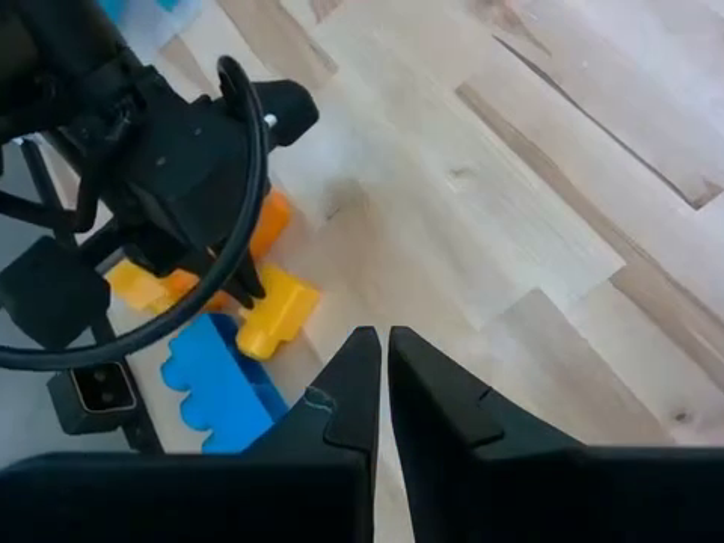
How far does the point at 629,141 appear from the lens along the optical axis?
283 mm

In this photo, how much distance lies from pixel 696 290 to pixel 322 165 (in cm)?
24.0

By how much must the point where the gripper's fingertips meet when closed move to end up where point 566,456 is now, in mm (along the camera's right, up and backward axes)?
(10, 3, 70)

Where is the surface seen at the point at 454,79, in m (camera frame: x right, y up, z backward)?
(0.062, 0.130, -0.332)

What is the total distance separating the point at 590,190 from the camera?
0.286 metres

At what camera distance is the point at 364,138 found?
34.8 centimetres

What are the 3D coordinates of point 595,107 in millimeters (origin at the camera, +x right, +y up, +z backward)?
(138, 97, -294)

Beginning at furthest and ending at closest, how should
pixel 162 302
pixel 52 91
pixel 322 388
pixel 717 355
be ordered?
1. pixel 162 302
2. pixel 717 355
3. pixel 52 91
4. pixel 322 388

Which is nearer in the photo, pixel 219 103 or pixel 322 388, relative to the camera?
pixel 322 388

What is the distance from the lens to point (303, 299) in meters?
0.320

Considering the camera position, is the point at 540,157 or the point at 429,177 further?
the point at 429,177

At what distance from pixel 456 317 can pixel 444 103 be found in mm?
144

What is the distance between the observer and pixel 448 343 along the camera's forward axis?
0.296 m

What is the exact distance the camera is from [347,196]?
0.343 m

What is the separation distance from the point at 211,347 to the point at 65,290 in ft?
0.393

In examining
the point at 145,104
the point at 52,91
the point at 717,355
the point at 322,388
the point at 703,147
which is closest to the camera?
the point at 322,388

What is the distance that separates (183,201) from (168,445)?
232 millimetres

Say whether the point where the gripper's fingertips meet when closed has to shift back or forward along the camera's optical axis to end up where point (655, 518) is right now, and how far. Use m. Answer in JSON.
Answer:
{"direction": "back", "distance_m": 0.071}

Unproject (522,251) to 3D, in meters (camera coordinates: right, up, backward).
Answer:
(0.094, 0.012, -0.292)

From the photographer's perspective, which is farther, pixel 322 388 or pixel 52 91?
pixel 52 91

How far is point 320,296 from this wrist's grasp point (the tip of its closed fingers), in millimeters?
227

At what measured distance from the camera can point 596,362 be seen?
0.266 meters

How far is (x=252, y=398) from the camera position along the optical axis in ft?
0.994

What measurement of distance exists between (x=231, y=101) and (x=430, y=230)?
15.2 centimetres

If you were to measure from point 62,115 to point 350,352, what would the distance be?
0.180m

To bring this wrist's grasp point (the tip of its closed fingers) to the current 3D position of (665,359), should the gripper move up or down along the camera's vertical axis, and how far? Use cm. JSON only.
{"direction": "down", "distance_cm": 2.7}

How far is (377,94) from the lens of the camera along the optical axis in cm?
35.2
